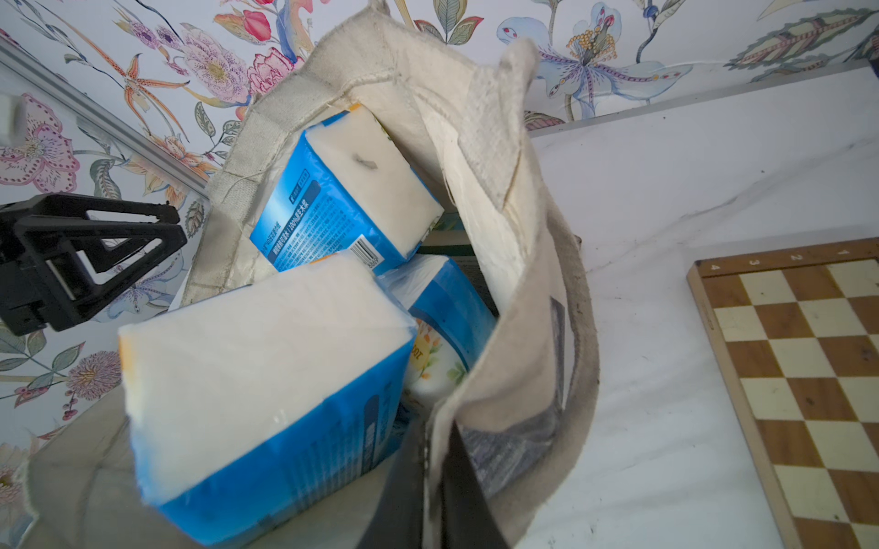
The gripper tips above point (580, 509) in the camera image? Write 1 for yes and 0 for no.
1.

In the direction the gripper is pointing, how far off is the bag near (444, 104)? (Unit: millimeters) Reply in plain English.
97 mm along the approach axis.

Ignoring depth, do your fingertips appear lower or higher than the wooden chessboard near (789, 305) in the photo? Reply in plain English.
The fingertips are lower in the photo.

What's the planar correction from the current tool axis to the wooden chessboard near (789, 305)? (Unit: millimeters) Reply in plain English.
Move 274 mm right and 45 mm down.

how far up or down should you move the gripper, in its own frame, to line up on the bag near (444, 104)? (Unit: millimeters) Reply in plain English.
Move 86 mm up.

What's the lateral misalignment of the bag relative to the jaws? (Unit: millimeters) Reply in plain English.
Roughly 5 mm right for the bag.

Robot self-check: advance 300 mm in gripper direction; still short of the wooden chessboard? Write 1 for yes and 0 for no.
0

